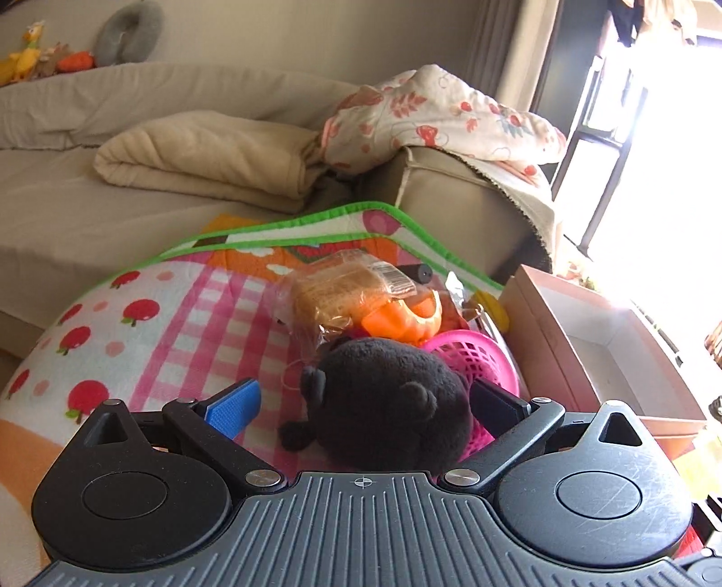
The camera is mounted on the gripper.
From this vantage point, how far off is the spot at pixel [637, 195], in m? About 1.782 metres.
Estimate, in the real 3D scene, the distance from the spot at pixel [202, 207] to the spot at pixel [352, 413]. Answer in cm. ~49.9 centimetres
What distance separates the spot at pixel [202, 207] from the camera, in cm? The camera is 51.2 centimetres from the spot at pixel [202, 207].
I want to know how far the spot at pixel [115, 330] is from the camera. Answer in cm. About 19.2 centimetres from the camera.
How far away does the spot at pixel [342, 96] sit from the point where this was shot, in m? Maybe 0.840 metres.
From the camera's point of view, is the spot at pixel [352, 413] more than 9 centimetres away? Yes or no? Yes
